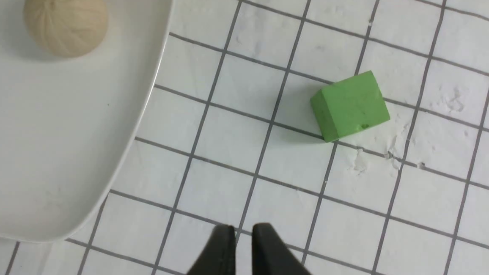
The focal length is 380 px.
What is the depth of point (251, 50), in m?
0.288
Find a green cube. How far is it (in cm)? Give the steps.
Pixel: (348, 103)
Edges: (316, 118), (381, 94)
Size in pixels = √((381 − 316)² + (118 − 94)²) = 69 px
True size ≈ 4.5 cm
Distance from the camera = focal length × true size ÷ size in pixels = 380 × 4.5 ÷ 69 = 24.8 cm
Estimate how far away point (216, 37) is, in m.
0.289
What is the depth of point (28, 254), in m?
0.270
